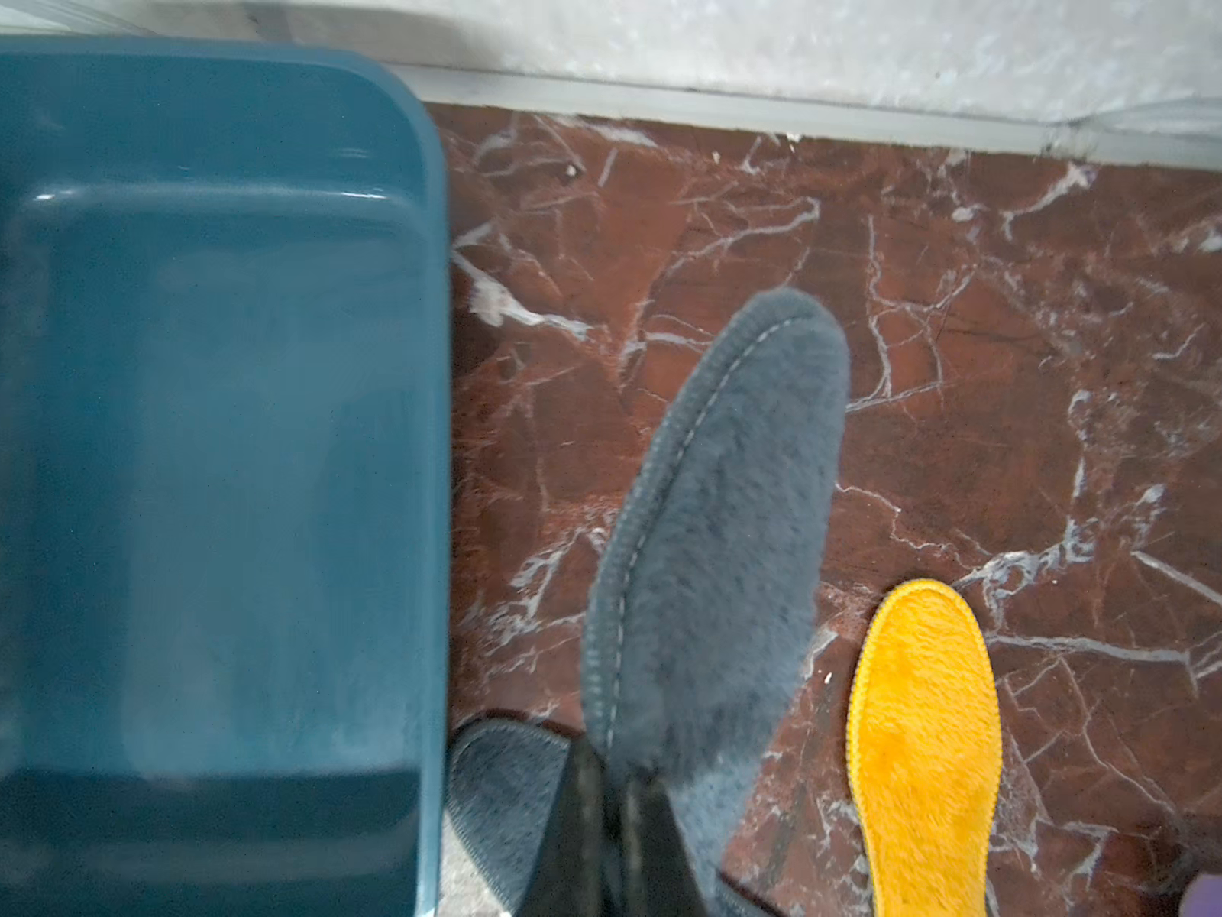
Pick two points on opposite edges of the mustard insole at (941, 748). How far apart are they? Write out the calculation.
Physical size ≈ 7.9 cm
Edges: (847, 748), (1000, 748)
Size in the image = 1000 - 847 = 153 px
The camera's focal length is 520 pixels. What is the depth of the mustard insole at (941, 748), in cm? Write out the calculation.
Depth = focal length · physical size / size in the image = 520 · 7.9 / 153 = 26.8 cm
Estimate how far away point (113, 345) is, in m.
0.26
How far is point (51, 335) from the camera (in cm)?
25.5
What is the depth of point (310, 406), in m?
0.26
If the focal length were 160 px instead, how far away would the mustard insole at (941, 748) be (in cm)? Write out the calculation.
Depth = focal length · physical size / size in the image = 160 · 7.9 / 153 = 8.3 cm
